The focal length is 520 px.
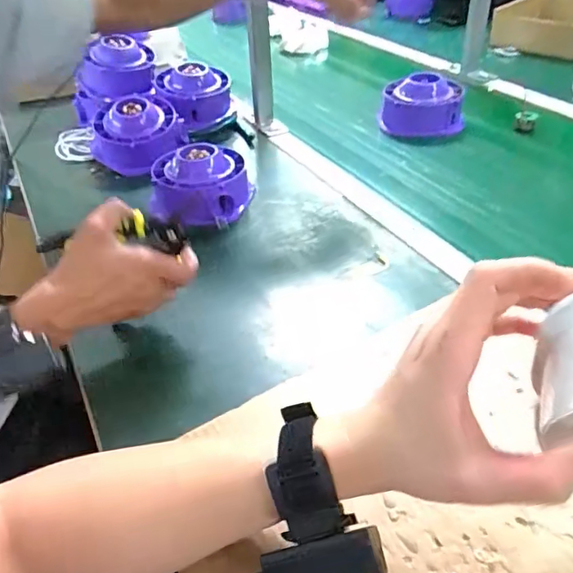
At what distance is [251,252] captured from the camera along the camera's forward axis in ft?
2.041

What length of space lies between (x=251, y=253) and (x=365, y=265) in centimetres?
13.4

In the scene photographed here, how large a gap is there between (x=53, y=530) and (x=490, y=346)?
0.376 metres

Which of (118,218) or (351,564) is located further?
(118,218)

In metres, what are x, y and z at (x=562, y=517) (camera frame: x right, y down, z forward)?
(0.185, 0.157, 0.358)

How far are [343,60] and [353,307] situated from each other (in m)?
0.910

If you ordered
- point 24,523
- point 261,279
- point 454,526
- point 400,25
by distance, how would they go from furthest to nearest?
1. point 400,25
2. point 261,279
3. point 454,526
4. point 24,523

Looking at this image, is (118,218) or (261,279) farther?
(261,279)

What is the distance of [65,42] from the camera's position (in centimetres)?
65.5

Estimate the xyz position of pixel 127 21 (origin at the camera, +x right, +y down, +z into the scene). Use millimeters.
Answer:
(-214, -352, 693)

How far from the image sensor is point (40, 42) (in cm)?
64.2

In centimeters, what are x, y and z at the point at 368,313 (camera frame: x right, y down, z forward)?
(8.7, 3.0, 56.3)

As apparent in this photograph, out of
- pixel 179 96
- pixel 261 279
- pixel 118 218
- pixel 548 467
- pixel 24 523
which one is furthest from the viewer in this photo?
pixel 179 96

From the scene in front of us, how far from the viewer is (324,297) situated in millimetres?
566

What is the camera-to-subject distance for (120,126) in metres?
0.780

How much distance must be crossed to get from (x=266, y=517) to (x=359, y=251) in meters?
0.380

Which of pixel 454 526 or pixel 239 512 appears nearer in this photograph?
pixel 239 512

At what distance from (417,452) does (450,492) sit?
0.078ft

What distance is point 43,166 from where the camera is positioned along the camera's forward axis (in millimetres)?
823

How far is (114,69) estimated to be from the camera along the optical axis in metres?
0.869

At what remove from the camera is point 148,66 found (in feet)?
2.855

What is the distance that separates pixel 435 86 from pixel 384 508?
0.737 metres

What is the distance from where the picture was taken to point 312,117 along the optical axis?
102.4 centimetres
